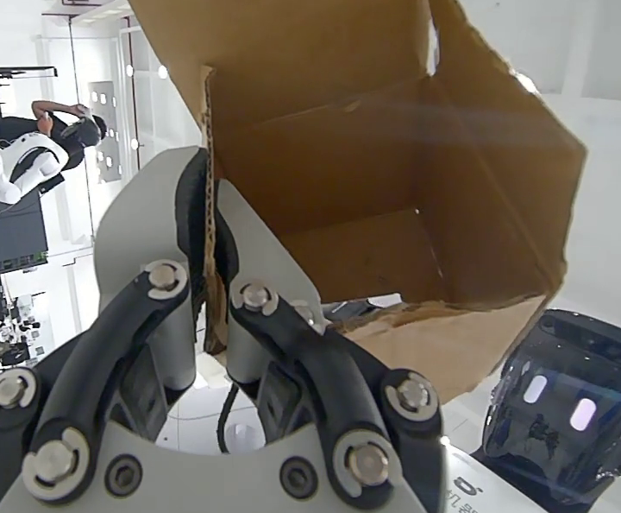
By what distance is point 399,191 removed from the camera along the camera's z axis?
0.625ft

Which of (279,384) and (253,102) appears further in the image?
(253,102)

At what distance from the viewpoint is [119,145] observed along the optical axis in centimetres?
637.9

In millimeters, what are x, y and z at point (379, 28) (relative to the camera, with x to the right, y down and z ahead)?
(23, -71, 129)

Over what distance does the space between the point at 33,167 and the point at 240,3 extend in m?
2.315

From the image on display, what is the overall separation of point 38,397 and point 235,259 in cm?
4.9

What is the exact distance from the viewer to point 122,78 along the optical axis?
606.9 centimetres

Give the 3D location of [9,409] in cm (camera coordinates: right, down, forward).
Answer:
(-5.0, 2.7, 6.4)

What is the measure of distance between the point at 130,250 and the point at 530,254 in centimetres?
12.1

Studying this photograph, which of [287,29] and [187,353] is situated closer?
[187,353]

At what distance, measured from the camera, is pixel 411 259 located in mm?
195

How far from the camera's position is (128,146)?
256.07 inches

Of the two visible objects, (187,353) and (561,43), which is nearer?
(187,353)

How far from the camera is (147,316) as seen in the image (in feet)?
0.259

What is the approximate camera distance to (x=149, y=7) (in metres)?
0.101

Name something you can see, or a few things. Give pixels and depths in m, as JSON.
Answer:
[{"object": "carton", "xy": [343, 138], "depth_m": 0.162}]

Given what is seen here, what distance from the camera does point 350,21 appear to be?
12.3 centimetres

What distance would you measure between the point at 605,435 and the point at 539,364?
9.4 centimetres
